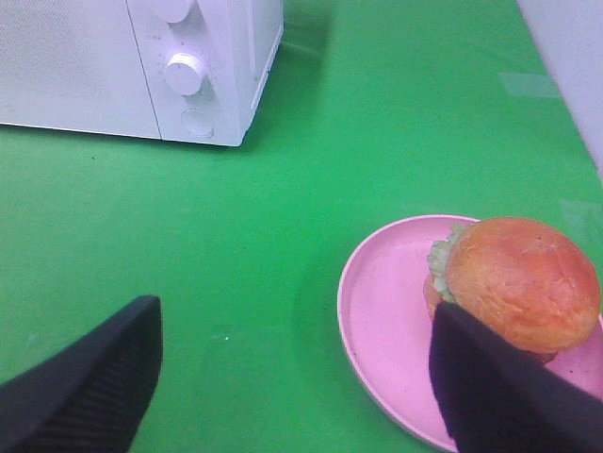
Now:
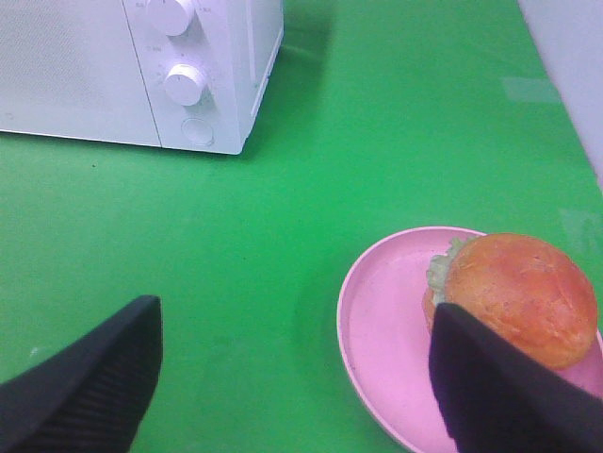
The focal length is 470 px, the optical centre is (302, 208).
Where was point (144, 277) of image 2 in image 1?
[143, 266]
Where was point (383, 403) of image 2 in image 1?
[385, 388]
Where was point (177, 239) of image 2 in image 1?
[177, 229]
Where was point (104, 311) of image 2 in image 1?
[102, 300]
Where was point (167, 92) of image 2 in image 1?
[166, 82]
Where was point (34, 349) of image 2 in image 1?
[32, 336]
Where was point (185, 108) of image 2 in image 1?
[184, 98]
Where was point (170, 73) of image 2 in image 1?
[170, 62]
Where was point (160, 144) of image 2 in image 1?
[160, 136]
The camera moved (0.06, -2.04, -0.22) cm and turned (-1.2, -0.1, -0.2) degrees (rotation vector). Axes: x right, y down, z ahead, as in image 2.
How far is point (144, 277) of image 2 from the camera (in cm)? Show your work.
Same point in image 1: (143, 266)
Lens distortion: small
Corrected for the turn = (143, 266) rotated by (1.2, 0.1, 0.2) degrees = (144, 255)
Parallax in y = 255 − 277 = -22 px
Pixels from centre = 255 − 208 = 47 px
Depth = (focal length × move down − pixels from centre × move ahead) / parallax = (470 × (-2.04) − 47 × (-0.22)) / (-22) = (-958.8 − (-10.34)) / (-22) = -948.46 / (-22) = 43.1 cm
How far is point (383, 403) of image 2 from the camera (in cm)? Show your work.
Same point in image 1: (385, 388)
Lens distortion: small
Corrected for the turn = (385, 388) rotated by (1.2, 0.1, 0.2) degrees = (385, 377)
Parallax in y = 377 − 403 = -26 px
Pixels from centre = 377 − 208 = 169 px
Depth = (focal length × move down − pixels from centre × move ahead) / parallax = (470 × (-2.04) − 169 × (-0.22)) / (-26) = (-958.8 − (-37.18)) / (-26) = -921.62 / (-26) = 35.4 cm
